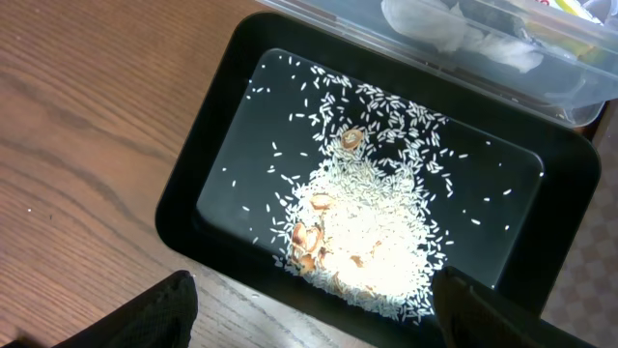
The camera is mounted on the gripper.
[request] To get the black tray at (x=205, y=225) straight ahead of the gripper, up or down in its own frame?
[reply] down
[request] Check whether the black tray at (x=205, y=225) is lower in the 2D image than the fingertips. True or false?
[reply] false
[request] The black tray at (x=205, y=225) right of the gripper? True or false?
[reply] false
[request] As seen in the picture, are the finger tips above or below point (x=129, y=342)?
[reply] above
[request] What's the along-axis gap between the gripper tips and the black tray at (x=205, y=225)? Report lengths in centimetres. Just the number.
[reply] 14.7
